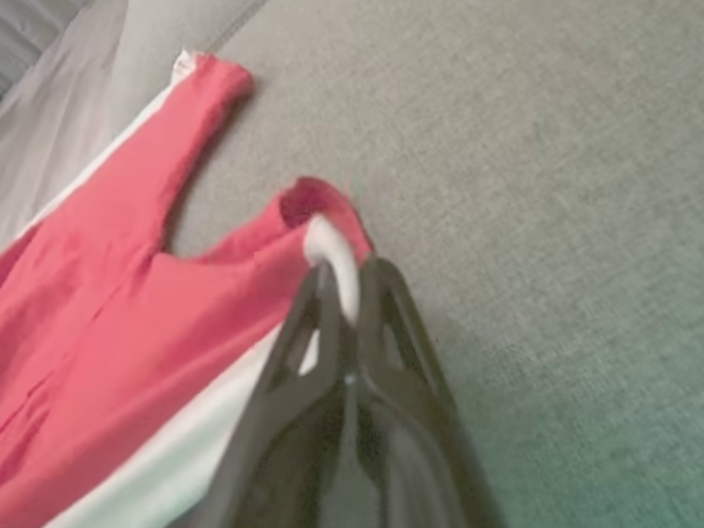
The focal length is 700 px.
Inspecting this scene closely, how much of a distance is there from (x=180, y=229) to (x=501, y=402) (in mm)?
179

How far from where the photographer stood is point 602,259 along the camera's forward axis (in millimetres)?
162

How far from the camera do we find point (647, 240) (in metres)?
0.156

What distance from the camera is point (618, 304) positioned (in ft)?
0.505

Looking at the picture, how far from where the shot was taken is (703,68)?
0.167 metres

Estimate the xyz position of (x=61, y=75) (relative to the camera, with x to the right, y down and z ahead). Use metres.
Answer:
(-1.239, -0.803, 2.936)

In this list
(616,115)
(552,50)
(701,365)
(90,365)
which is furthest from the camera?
(90,365)

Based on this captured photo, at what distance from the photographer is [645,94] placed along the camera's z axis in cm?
17.5

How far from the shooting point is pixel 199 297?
0.223m

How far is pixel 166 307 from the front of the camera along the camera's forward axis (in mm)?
236

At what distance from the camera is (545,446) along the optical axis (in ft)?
0.497

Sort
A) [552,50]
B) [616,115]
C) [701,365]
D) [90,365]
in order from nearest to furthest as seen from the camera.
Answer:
[701,365] → [616,115] → [552,50] → [90,365]

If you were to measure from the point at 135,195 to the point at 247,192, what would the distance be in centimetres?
6.9

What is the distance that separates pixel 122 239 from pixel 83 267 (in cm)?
2.5

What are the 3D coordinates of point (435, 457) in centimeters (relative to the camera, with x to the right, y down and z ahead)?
(0.8, 2.0, 7.2)

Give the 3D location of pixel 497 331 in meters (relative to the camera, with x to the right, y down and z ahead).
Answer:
(0.035, 0.016, 0.170)

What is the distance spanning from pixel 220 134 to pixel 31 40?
3.977 metres

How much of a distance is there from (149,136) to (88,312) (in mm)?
100

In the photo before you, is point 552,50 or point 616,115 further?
point 552,50

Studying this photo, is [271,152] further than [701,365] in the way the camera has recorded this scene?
Yes

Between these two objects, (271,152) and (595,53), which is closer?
(595,53)

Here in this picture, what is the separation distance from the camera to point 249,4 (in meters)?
0.597

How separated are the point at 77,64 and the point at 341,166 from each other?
9.713 ft
